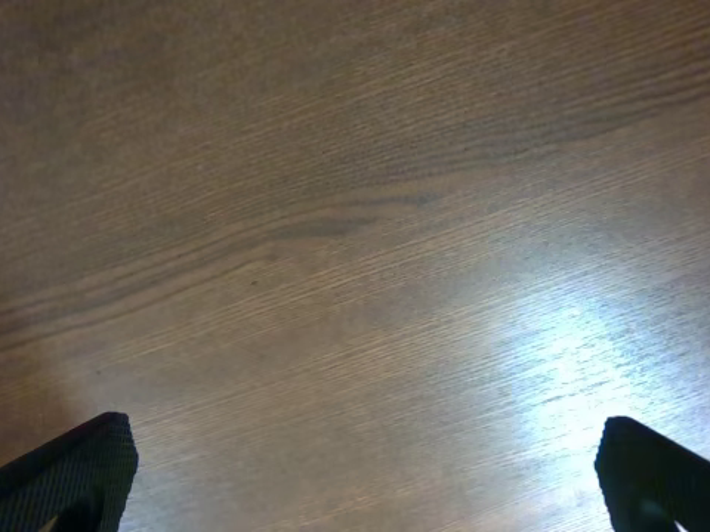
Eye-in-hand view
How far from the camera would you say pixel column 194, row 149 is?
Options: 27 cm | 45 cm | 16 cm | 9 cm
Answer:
27 cm
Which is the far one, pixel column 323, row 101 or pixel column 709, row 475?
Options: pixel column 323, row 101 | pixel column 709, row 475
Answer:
pixel column 323, row 101
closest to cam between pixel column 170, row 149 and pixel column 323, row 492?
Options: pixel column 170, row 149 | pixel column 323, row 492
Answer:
pixel column 170, row 149
